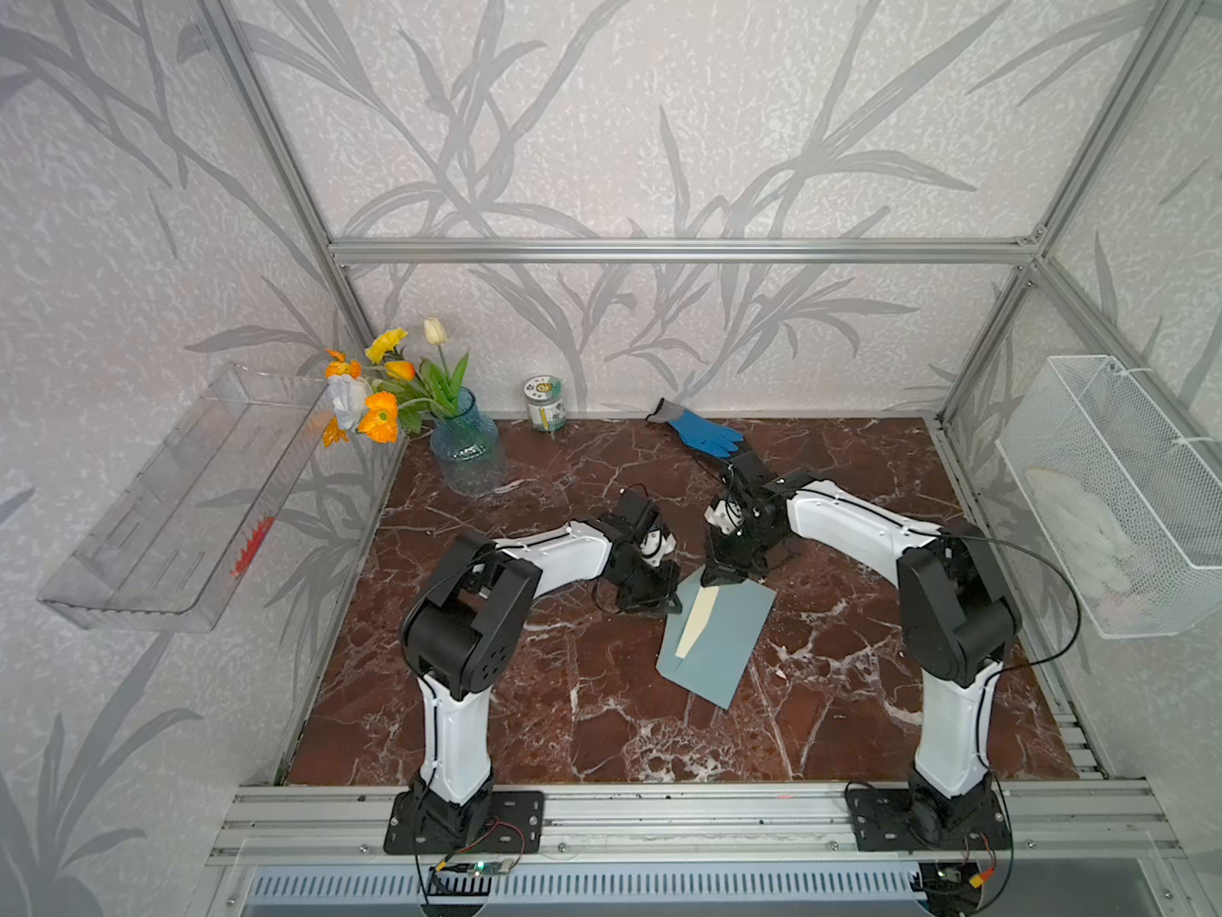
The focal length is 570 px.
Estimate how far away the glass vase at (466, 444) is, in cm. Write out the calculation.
Opposite edges: (434, 454), (499, 435)
Actual size ~ 11.7 cm
Size in pixels = sqrt((499 - 434)**2 + (454 - 435)**2) = 68 px
Distance from the camera = focal length * actual size / size in pixels = 570 * 11.7 / 68 = 98.1 cm
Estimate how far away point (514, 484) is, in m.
1.12
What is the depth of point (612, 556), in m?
0.72
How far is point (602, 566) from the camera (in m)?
0.71
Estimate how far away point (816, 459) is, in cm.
117.1
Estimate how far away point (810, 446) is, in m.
1.19
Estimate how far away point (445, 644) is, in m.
0.51
